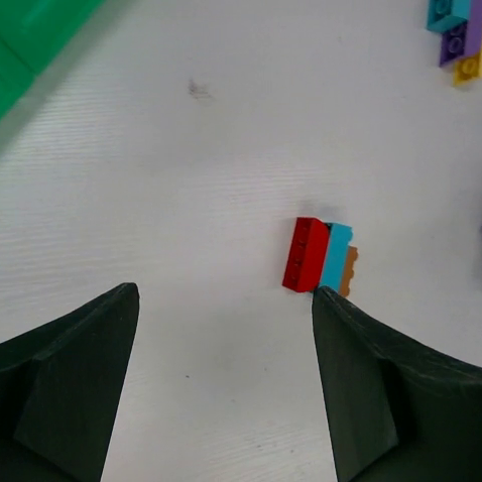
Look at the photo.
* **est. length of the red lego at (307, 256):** 62 millimetres
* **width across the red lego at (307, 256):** 32 millimetres
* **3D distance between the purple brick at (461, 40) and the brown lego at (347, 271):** 241 millimetres
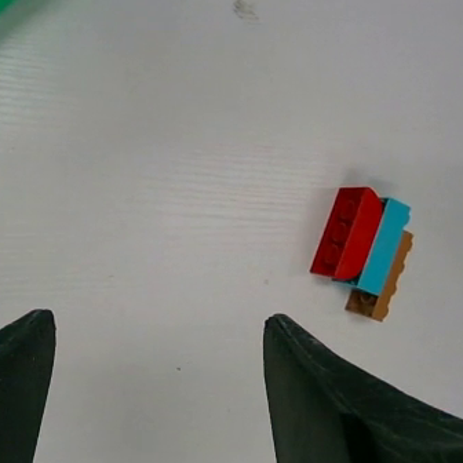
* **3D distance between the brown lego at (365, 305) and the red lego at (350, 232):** 59 millimetres
